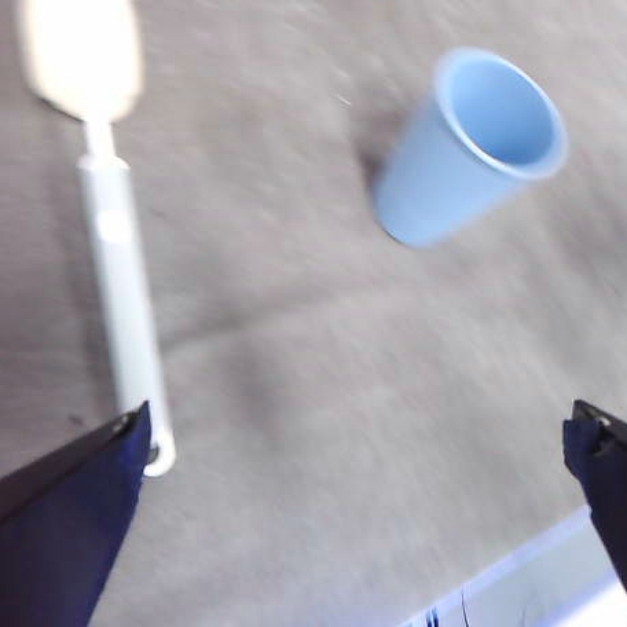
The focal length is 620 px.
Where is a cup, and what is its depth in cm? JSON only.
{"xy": [461, 151], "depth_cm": 33.5}
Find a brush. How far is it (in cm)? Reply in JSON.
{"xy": [117, 282], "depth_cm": 30.7}
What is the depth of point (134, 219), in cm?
34.4
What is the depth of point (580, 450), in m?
0.109
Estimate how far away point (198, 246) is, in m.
0.354
